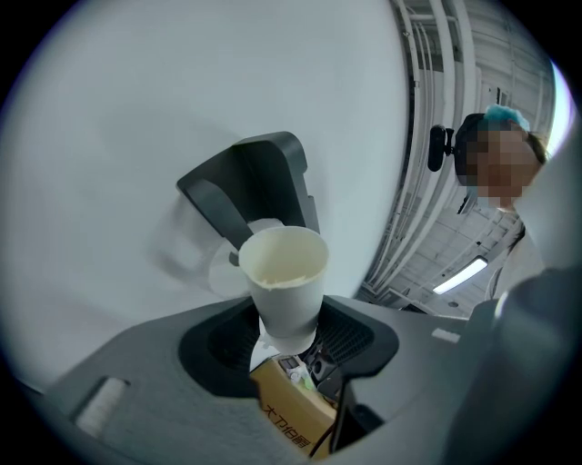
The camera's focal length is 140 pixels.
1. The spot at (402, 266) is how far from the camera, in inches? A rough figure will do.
It's about 86 inches away.
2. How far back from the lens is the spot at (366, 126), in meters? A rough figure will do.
The spot at (366, 126) sits about 0.34 meters away.
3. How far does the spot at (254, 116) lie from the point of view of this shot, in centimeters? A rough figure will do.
Somewhere near 15 centimeters.
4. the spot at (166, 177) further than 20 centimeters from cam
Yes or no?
no
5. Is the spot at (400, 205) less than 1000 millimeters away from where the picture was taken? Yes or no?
no
